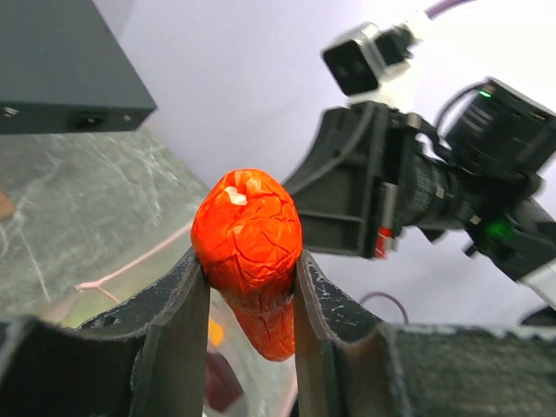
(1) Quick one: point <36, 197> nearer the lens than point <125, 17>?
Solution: Yes.
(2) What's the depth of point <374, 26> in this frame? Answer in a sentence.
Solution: By my estimate, point <374, 26> is 25.2 centimetres from the camera.
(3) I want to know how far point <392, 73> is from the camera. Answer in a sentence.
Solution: Seen from the camera, point <392, 73> lies at a depth of 26.1 centimetres.
